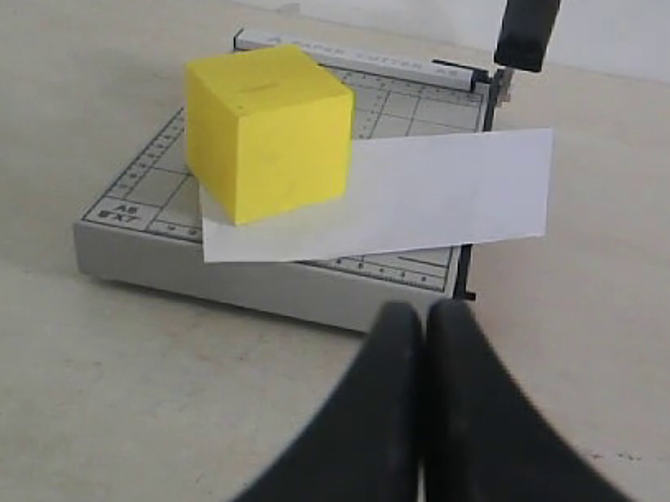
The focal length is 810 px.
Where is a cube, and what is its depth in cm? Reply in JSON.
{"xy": [269, 114], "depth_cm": 36.2}
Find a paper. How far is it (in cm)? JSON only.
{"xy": [425, 191], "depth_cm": 42.7}
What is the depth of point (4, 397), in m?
0.333
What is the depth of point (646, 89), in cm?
66.1
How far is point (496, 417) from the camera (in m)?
0.084
